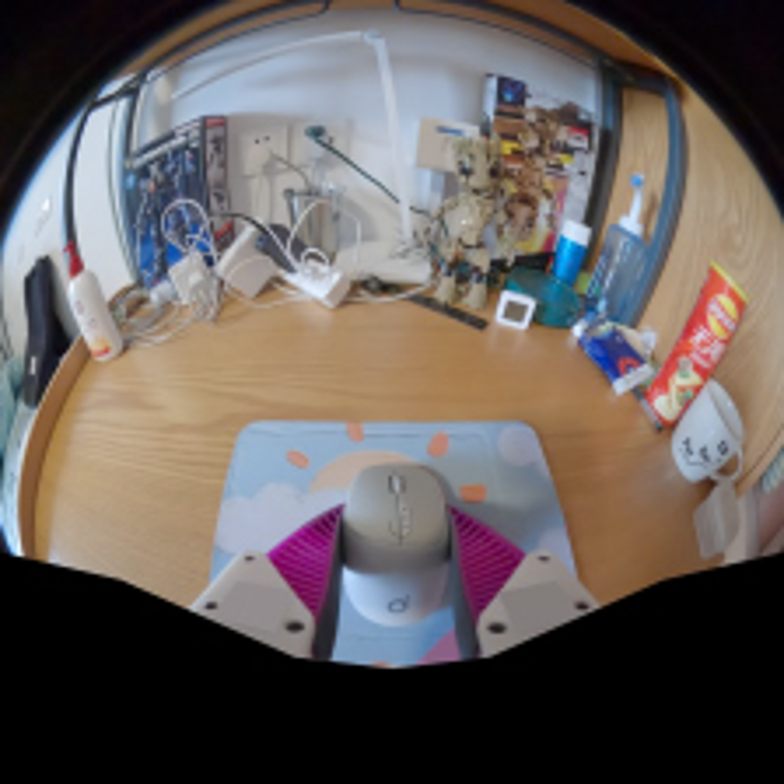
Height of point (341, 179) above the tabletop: 140 mm
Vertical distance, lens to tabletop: 208 mm
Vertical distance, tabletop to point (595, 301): 28 mm
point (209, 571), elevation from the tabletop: 0 mm
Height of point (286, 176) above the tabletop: 154 mm
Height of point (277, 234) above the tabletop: 96 mm
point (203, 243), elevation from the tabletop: 75 mm
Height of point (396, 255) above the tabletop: 31 mm
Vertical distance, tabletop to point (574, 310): 29 mm
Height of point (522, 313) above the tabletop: 21 mm
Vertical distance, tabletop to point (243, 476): 0 mm
